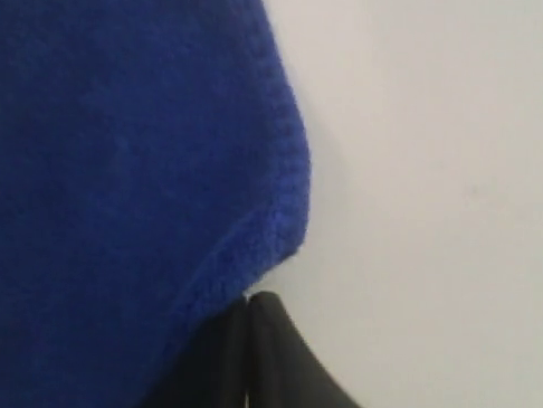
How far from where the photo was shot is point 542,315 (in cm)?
13.9

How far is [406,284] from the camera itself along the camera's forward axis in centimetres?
13.4

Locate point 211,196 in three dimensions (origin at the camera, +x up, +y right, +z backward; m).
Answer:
(0.002, -0.013, -0.119)

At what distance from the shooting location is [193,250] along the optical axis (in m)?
0.121

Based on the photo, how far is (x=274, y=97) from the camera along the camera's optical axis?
116 millimetres

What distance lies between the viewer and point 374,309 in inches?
5.29

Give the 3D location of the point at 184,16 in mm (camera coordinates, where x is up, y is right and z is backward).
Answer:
(39, -18, -112)

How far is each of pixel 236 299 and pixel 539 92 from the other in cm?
8.2

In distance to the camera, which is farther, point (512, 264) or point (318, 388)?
point (512, 264)

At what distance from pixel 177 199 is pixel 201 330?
0.033 metres

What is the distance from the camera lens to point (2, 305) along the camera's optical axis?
121 mm

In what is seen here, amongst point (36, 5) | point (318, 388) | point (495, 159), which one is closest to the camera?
point (318, 388)

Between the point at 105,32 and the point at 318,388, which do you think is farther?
the point at 105,32

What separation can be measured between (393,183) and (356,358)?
0.143 feet

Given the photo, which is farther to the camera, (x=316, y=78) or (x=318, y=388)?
(x=316, y=78)

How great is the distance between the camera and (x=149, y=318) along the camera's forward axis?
0.123m

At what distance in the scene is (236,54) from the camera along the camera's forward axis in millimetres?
114

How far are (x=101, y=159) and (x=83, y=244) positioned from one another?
0.019m

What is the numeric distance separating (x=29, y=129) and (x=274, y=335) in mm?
67

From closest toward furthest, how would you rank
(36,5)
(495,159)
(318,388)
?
(318,388), (36,5), (495,159)

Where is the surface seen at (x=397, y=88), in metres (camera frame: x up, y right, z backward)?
(0.026, 0.028, -0.124)

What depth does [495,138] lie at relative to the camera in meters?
0.129

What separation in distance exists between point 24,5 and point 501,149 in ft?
0.354
